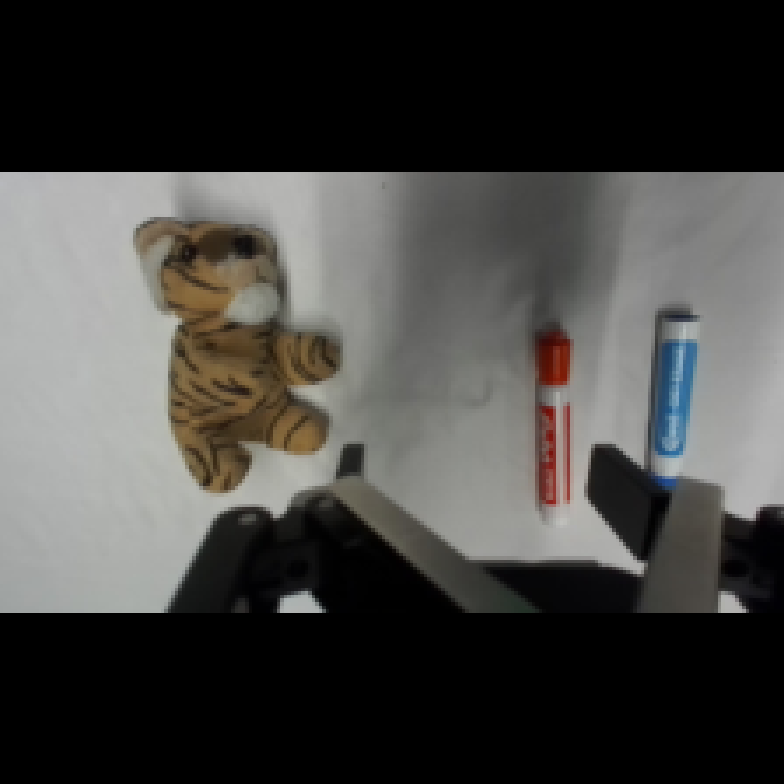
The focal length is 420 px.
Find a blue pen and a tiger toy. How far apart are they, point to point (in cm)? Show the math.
Blue pen: pixel (680, 337), depth ≈ 23.5 cm
Tiger toy: pixel (232, 372), depth ≈ 20.2 cm
Offset in the image plane ≈ 23.7 cm
Depth offset = 23.5 - 20.2 = 3.3 cm
Distance = √(offset in the image plane² + depth offset²) = √(23.7² + 3.3²) = 23.9 cm
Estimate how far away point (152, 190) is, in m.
0.243
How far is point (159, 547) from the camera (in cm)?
32.5
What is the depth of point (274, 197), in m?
0.240
